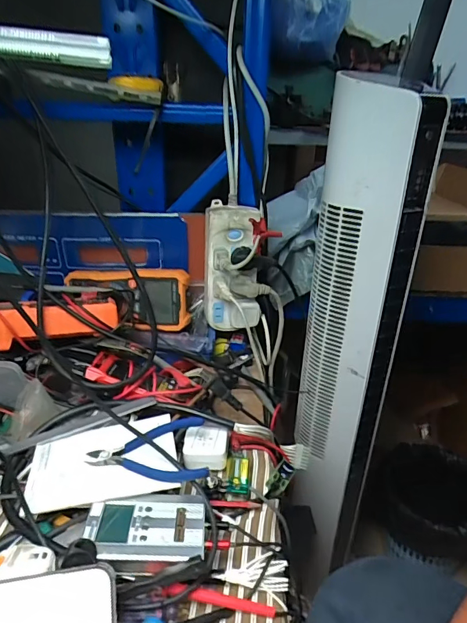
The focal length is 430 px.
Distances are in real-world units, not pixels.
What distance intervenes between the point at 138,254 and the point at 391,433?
1.121 m

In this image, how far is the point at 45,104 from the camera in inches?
20.94

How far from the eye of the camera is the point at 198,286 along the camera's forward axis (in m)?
0.646

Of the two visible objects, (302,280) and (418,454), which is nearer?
(302,280)

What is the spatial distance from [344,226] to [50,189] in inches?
18.36

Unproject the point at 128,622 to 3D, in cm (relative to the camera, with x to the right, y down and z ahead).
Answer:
(-8.0, 23.6, 32.6)

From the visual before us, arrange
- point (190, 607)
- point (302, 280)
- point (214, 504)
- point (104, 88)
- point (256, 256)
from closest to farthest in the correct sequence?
1. point (190, 607)
2. point (214, 504)
3. point (104, 88)
4. point (256, 256)
5. point (302, 280)

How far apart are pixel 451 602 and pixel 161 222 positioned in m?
0.525

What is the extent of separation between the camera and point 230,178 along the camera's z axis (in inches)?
22.63

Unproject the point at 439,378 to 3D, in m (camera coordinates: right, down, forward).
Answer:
(0.624, 0.201, 1.299)

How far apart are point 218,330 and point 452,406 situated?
38.58 inches

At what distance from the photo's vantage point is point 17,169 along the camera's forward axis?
0.565m

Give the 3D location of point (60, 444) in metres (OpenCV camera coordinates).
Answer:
(-0.180, 0.138, 0.445)

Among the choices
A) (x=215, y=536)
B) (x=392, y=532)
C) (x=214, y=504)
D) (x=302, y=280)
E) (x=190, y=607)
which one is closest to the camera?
(x=190, y=607)

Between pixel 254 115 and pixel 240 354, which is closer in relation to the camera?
pixel 254 115

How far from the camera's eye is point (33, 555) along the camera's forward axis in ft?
1.063

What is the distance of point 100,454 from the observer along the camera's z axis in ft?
1.412

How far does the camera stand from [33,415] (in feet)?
1.516

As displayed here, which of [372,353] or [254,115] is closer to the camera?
[254,115]

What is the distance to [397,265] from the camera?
1.877 ft

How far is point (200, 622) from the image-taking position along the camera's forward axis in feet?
1.096

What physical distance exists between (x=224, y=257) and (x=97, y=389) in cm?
23.4

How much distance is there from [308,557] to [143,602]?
0.493m
